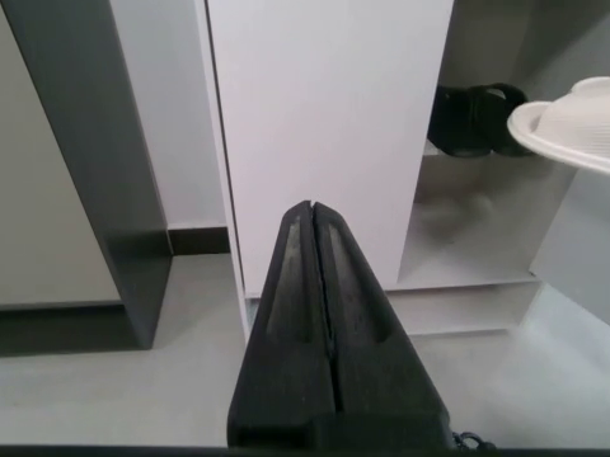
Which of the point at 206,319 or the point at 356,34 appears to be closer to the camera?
the point at 356,34

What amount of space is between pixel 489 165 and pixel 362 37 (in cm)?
49.1

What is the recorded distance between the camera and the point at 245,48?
0.43m

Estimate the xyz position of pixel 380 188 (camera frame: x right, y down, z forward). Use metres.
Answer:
(0.097, -0.052, 0.556)

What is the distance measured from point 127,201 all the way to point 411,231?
19.32 inches

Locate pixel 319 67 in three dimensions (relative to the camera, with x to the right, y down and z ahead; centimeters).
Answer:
(1.5, -17.1, 45.3)

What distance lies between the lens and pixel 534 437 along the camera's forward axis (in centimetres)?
65.3

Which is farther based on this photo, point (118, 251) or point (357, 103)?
point (118, 251)

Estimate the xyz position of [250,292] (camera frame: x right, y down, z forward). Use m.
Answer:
(-0.086, 0.101, 0.657)

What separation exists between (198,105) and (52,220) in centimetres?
32.2

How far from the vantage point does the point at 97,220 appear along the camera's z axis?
551 mm

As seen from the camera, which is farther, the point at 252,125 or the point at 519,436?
the point at 519,436

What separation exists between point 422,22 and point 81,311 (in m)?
0.69

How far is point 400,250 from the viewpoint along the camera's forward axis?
2.049 ft

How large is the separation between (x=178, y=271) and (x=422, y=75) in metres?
0.64

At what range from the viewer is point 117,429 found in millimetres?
637

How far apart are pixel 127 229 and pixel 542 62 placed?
688 millimetres

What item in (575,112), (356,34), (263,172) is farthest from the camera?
(263,172)

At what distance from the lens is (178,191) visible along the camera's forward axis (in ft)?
2.78

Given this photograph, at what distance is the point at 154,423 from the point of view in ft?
2.12

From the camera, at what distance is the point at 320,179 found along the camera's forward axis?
0.54 meters

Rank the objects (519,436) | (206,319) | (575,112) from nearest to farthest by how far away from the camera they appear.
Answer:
(575,112) < (519,436) < (206,319)

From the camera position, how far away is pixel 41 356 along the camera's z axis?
2.364 feet
